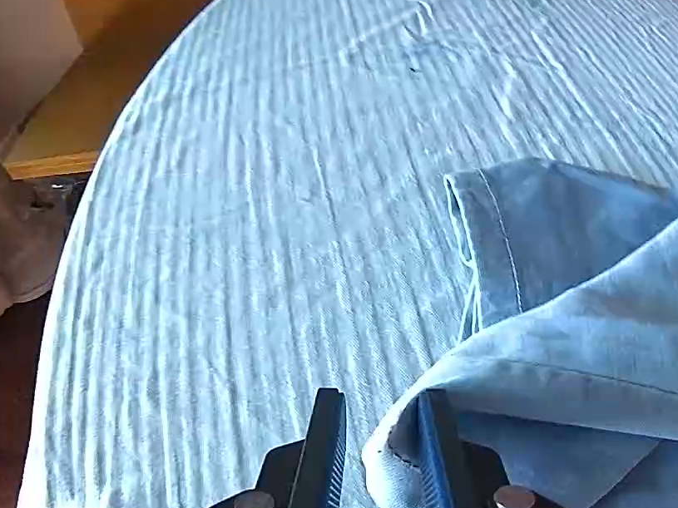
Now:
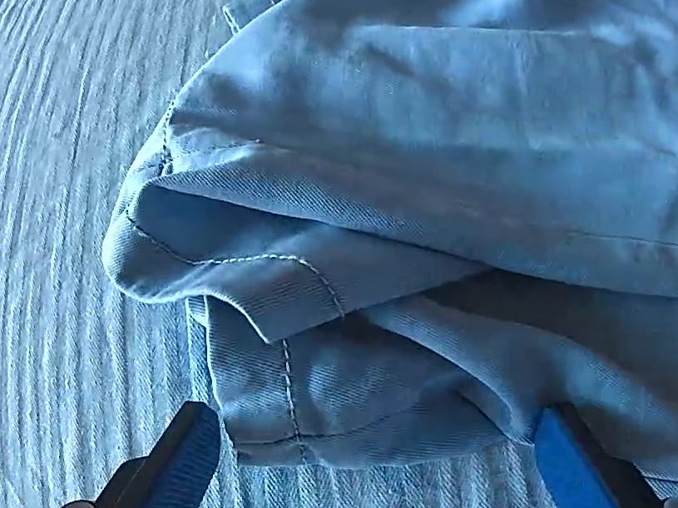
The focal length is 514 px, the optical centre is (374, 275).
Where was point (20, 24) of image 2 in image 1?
[211, 104]
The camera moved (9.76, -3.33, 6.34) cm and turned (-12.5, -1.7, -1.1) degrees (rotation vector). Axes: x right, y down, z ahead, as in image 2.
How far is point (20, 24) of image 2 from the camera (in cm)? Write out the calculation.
Match in image 1: (211, 104)
Lens distortion: too large to triangulate
Estimated depth: about 19.7 cm
